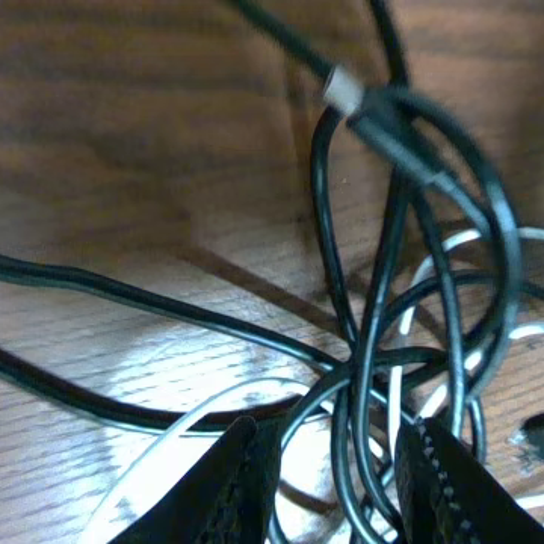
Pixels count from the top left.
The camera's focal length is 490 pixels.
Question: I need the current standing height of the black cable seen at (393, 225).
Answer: Around 0.027 metres.

